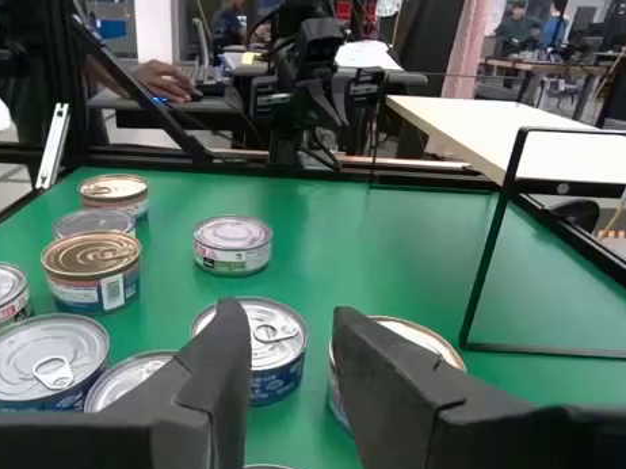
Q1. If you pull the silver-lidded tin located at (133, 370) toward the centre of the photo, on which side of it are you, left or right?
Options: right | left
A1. right

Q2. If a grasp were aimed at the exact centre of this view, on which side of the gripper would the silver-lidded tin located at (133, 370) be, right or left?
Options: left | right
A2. left

